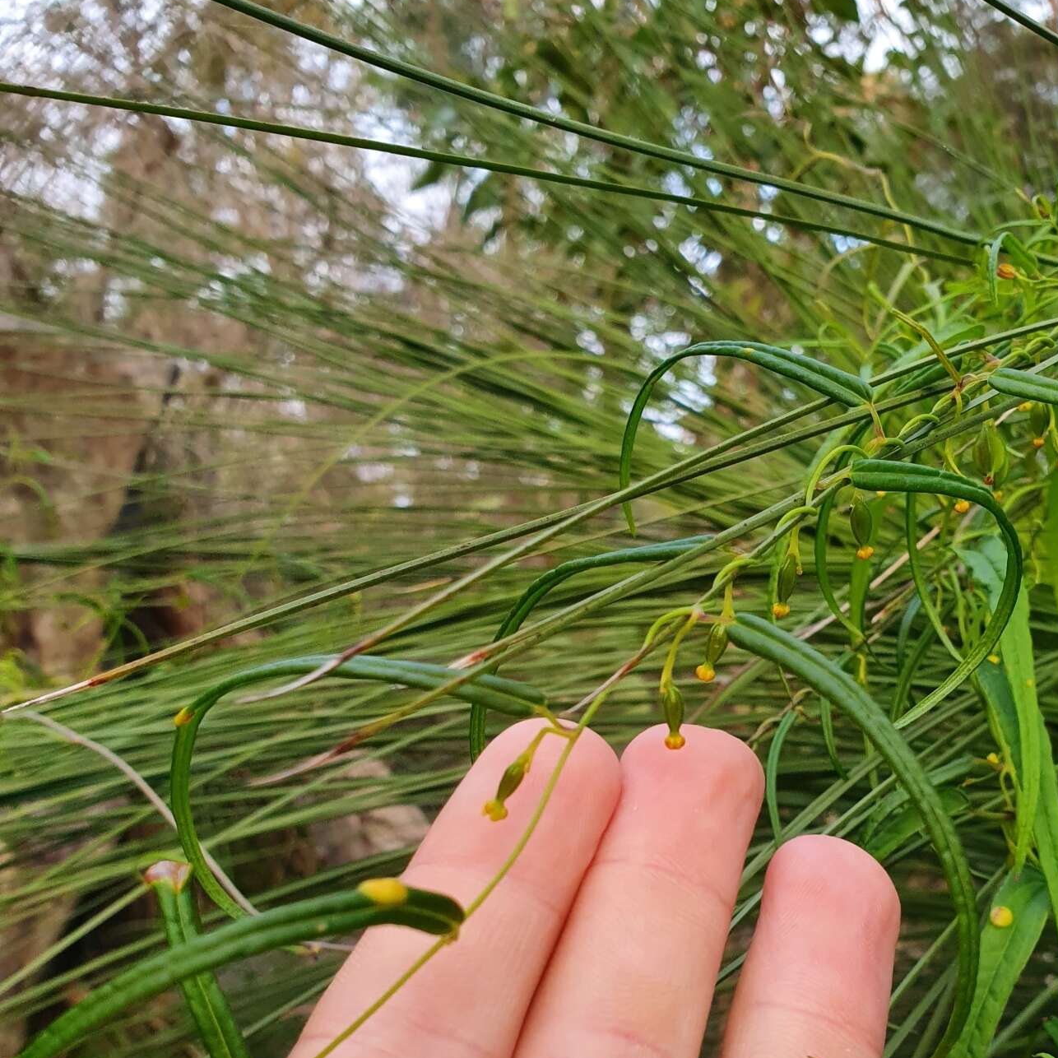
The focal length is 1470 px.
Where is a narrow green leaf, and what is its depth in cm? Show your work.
Location: (916, 791)
Endpoints: (763, 619), (966, 1020)
Span in the image = √((966 − 763)² + (1020 − 619)²) = 449 px
True span ≈ 4.1 cm
Distance = focal length × true span ÷ span in the image = 1470 × 4.1 ÷ 449 = 13.4 cm
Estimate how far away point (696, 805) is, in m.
0.173
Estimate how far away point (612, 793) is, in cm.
17.5
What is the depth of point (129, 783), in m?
0.219
